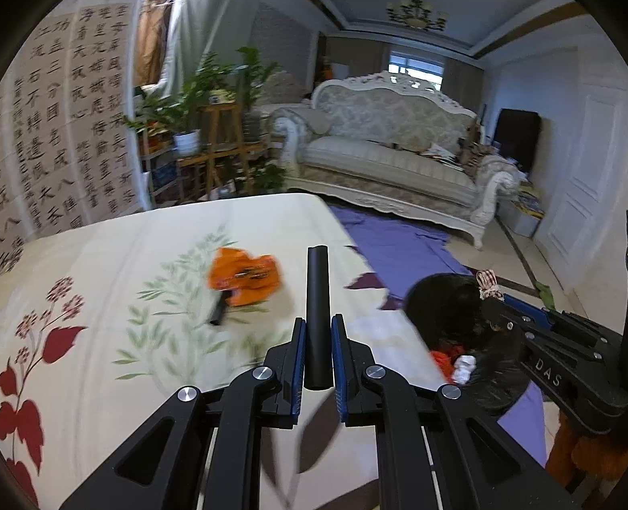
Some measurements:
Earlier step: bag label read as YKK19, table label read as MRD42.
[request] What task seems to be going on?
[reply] Clearing rubbish off a table
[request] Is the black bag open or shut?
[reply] Open
[request] Given 20 inches, is the crumpled orange wrapper @ column 245, row 281 nearer the camera than that? (yes/no)
[reply] yes
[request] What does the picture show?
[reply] A gripper holds a black tube over a table with a plant-patterned cover, with a crumpled orange item on it, a black bag beside it and an ornate sofa behind.
[request] What distance is the sofa @ column 395, row 156 from the camera at, in inches?
[reply] Approximately 59.5 inches.
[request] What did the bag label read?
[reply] YKK19
[request] How far does the camera sit from the short black tube @ column 217, row 313, in inches?
[reply] Maybe 8.6 inches.
[request] Next, the distance between the spot at pixel column 322, row 402 and the short black tube @ column 217, row 313. (in inches)
[reply] Straight line: 5.0 inches.
